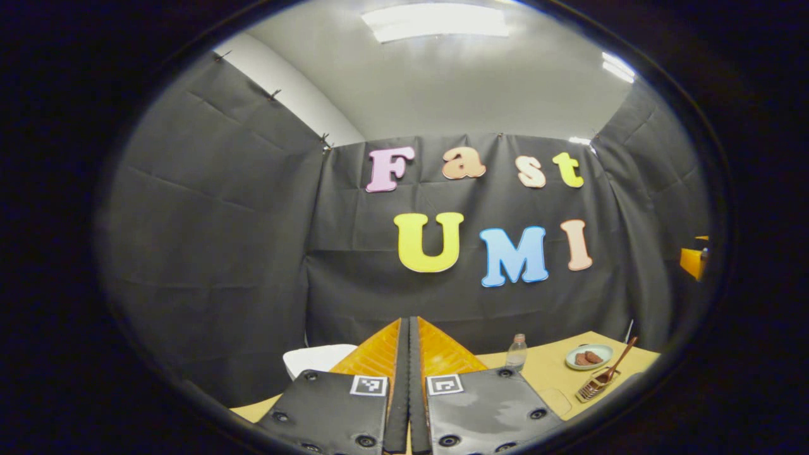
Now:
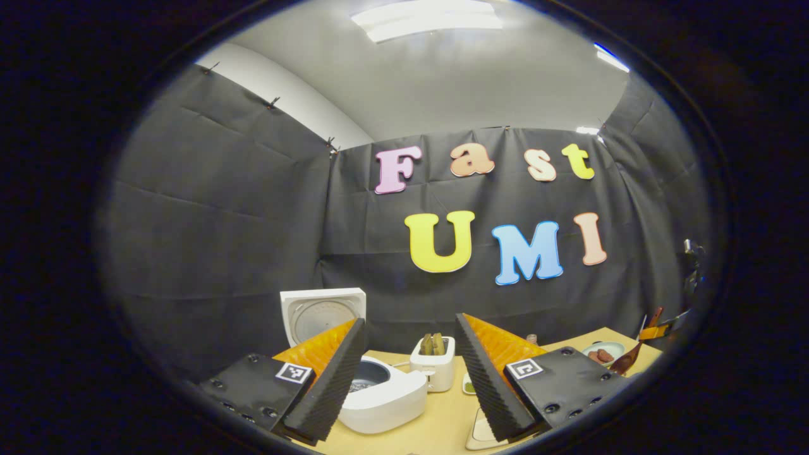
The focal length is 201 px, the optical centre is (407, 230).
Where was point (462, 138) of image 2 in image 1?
[455, 142]
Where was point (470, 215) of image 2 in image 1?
[459, 217]
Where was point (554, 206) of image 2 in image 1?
[542, 212]
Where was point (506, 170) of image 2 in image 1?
[497, 175]
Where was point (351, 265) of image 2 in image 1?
[337, 261]
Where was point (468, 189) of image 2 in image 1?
[459, 191]
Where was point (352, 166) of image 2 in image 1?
[344, 163]
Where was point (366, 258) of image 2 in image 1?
[354, 255]
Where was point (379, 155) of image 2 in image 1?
[372, 154]
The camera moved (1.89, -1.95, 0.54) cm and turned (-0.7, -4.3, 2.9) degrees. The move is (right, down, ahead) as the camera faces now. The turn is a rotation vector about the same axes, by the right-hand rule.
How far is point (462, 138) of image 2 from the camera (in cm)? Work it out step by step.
In image 1: (455, 142)
Lens distortion: too large to triangulate
Depth by eye ≈ 113.3 cm
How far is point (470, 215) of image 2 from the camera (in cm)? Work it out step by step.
In image 1: (459, 217)
Lens distortion: small
With the camera's turn undone = (459, 217) rotated by (0.7, 4.3, -2.9) degrees = (475, 211)
Parallax in x = 475 - 470 = 5 px, too small to triangulate
Depth by eye ≈ 96.6 cm
